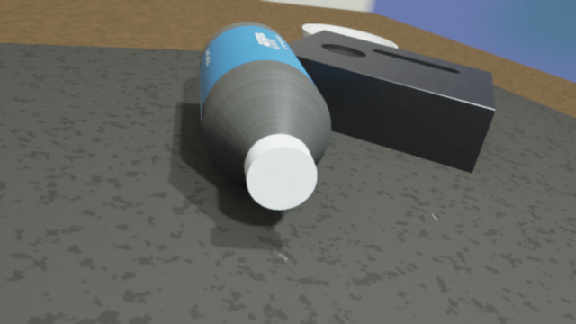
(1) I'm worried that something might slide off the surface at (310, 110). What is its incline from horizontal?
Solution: 48 deg
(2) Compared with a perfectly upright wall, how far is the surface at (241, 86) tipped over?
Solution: 44 deg
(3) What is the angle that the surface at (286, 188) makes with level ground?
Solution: 90 deg
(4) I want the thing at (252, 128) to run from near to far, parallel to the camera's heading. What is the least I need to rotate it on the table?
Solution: 14 deg
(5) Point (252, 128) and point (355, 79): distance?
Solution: 156 mm
